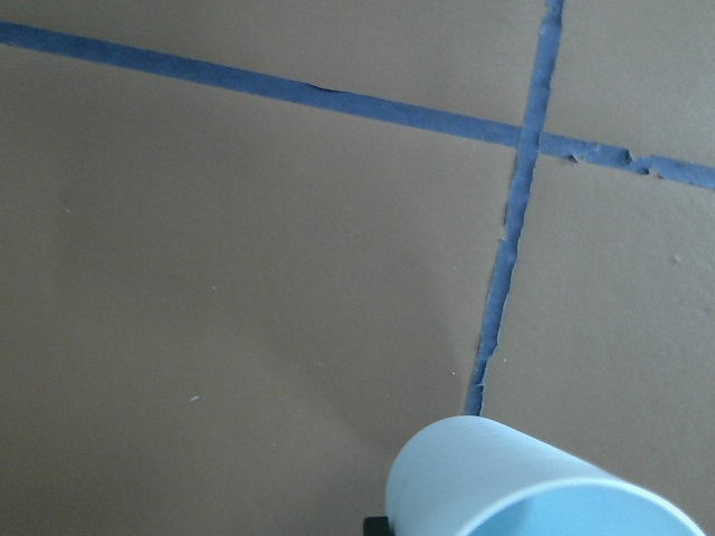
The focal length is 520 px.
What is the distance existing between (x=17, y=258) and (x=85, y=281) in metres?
0.03

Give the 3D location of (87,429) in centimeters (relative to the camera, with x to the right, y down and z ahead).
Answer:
(-11.9, 7.0, 22.9)

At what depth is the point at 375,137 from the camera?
23.2 centimetres

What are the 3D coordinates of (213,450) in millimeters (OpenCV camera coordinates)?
(-64, 80, 232)

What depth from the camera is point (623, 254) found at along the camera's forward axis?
0.24 meters

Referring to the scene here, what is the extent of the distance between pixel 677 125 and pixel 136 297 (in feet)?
0.85

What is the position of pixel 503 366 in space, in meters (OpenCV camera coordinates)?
(0.067, 0.044, 0.238)

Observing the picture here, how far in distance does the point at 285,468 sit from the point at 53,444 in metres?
0.10

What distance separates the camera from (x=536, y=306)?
9.39 inches

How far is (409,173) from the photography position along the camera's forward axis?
9.20 inches

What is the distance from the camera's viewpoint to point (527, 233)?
0.24 meters

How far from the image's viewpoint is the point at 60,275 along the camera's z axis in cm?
22.7

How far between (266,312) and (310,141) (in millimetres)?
79

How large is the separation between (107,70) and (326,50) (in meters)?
0.10

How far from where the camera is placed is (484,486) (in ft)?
0.58

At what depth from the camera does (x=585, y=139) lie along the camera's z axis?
23.8 cm

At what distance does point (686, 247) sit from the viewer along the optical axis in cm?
24.2

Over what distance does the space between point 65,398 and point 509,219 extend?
213 millimetres
